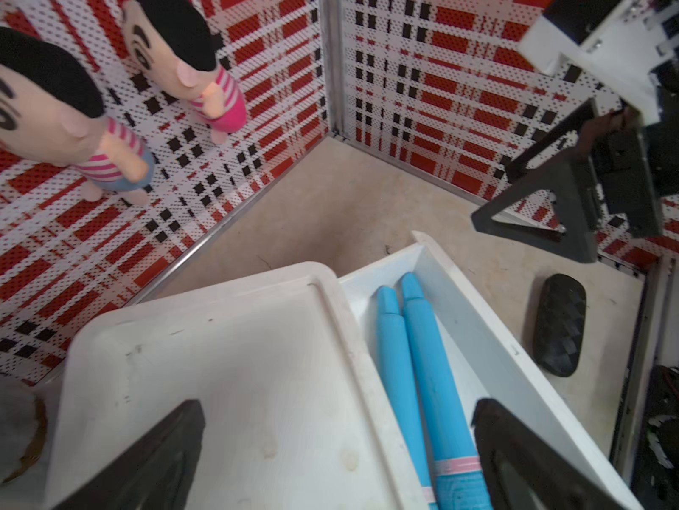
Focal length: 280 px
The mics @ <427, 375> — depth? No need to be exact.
266 mm

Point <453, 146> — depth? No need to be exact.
647 mm

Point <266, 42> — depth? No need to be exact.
534 mm

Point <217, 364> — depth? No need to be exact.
222 mm

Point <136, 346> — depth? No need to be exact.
227 mm

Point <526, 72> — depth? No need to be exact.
477 mm

